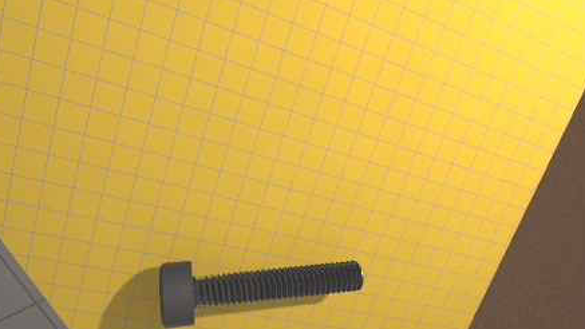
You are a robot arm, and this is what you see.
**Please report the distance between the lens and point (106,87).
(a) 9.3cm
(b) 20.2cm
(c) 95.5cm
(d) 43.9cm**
(b)

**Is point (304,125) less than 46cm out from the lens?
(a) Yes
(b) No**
(a)

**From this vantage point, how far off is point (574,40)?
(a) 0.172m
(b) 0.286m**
(b)

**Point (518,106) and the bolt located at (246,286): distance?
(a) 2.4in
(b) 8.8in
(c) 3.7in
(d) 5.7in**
(b)

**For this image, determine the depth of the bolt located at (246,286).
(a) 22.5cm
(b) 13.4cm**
(a)

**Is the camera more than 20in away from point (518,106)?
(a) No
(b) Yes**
(a)

